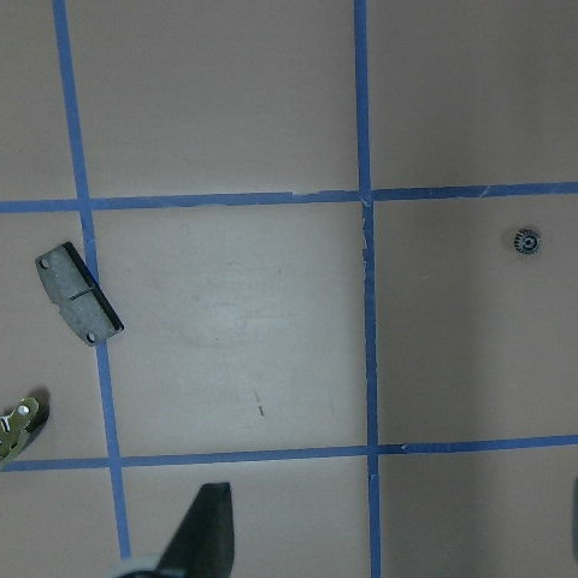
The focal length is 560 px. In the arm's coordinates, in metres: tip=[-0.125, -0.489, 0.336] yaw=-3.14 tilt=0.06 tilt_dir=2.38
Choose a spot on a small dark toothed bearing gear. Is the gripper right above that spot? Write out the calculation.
Small dark toothed bearing gear: pixel (528, 240)
Spot straight below the gripper: (355, 296)
Offset right in the image ≈ 0.154 m
Offset up in the image ≈ 0.046 m
Image right, in the arm's axes = (cos(yaw), sin(yaw)) = (cos(-3.14), sin(-3.14)) = (-1.000, -0.002)
Image up, in the arm's axes = (-sin(yaw), cos(yaw)) = (0.002, -1.000)
Move = offset right · image right + offset up · image up = 0.154 · (-1.000, -0.002) + 0.046 · (0.002, -1.000) = (-0.154, -0.046) m
Goal = tip + move = (-0.125, -0.489) + (-0.154, -0.046) = (-0.279, -0.535) m
Length of the move = √((-0.154)² + (-0.046)²) = 0.161 m
Lined up (within 0.02 m)? 0.161 ≥ 0.02, so no
